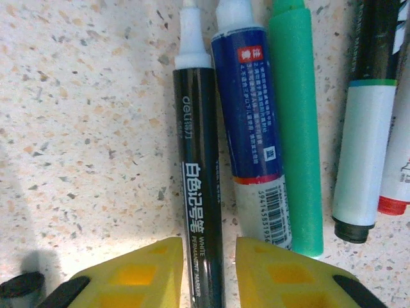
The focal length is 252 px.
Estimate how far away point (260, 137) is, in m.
0.085
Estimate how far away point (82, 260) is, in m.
0.103
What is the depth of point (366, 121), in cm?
9.6
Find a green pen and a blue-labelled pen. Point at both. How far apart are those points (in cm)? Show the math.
Green pen: at (291, 128), depth ≈ 9.1 cm
Blue-labelled pen: at (247, 115), depth ≈ 8.4 cm
Difference across the image ≈ 1.8 cm
Depth difference = 9.1 − 8.4 = 0.7 cm
Distance = √(difference across the image² + depth difference²) = √(1.8² + 0.7²) = 1.9 cm
